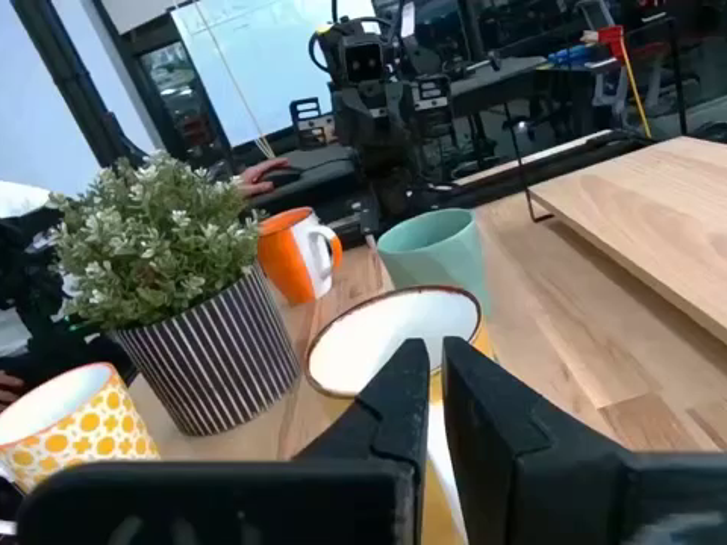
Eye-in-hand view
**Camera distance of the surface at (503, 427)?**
About 6.5 centimeters.

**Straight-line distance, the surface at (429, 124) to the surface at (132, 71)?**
About 368.9 centimeters.

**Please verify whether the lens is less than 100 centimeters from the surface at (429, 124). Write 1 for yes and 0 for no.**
1

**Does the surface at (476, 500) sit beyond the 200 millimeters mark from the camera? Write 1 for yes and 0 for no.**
0

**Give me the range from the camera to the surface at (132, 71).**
About 357.4 centimeters.

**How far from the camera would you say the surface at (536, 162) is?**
About 79.1 centimeters.

